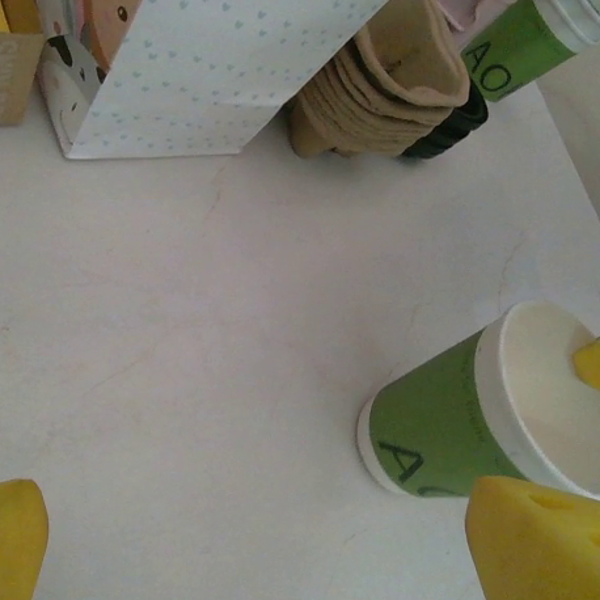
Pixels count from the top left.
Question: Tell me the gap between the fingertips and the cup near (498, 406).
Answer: About 149 millimetres.

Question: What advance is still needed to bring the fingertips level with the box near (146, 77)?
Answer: About 171 millimetres.

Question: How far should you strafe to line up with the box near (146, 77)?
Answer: 46 millimetres to the left.

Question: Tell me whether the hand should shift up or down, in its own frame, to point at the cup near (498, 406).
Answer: Down.

